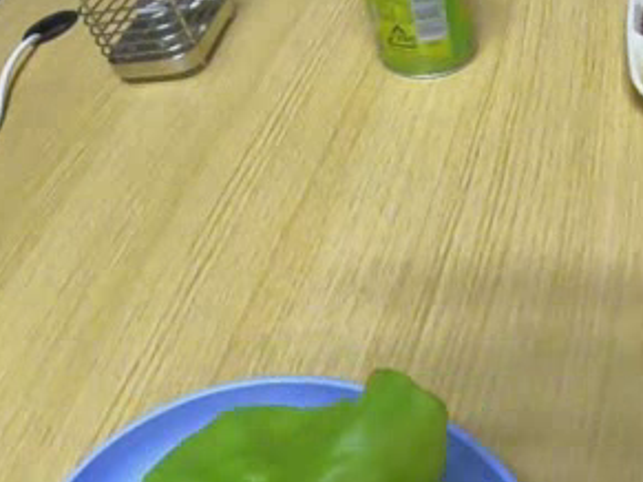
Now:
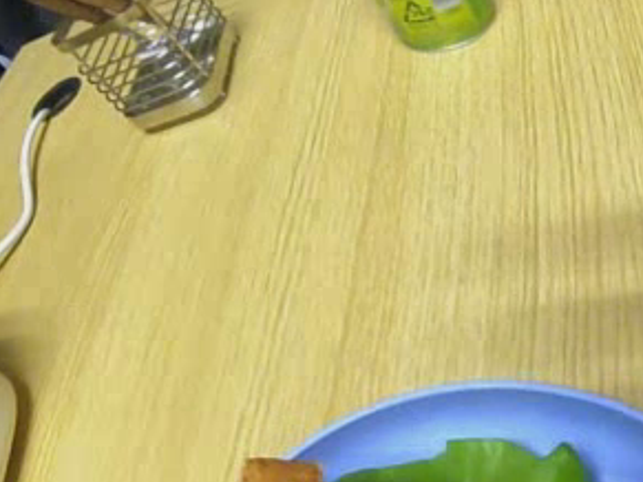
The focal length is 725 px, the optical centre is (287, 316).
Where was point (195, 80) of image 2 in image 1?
[182, 45]
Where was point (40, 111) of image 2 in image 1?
[31, 35]
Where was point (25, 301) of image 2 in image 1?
out of view
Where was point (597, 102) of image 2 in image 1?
[538, 160]
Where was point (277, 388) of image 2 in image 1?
[174, 343]
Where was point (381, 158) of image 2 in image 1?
[327, 161]
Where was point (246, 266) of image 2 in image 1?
[175, 230]
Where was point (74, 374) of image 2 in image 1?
out of view
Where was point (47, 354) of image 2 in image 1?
out of view
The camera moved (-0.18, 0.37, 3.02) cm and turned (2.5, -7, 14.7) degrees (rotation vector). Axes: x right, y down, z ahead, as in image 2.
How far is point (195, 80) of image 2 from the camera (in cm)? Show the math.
Match in image 1: (182, 45)
Lens distortion: too large to triangulate
Depth ≈ 44.3 cm
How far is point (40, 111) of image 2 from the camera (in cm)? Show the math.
Match in image 1: (31, 35)
Lens distortion: too large to triangulate
Depth ≈ 58.5 cm
